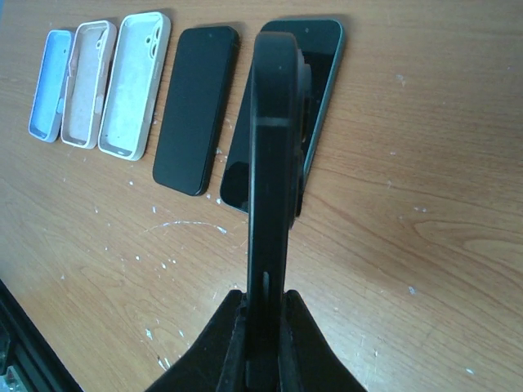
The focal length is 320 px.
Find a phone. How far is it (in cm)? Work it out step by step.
Location: (207, 49)
Edges: (177, 190), (212, 27)
Apparent span = √((212 - 177)² + (190 - 27)²) = 167 px
True span ≈ 14.6 cm
Depth = focal length · true span / apparent span = 320 · 14.6 / 167 = 28.0 cm
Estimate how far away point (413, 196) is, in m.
0.19
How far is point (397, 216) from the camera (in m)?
0.19
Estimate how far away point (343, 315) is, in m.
0.21
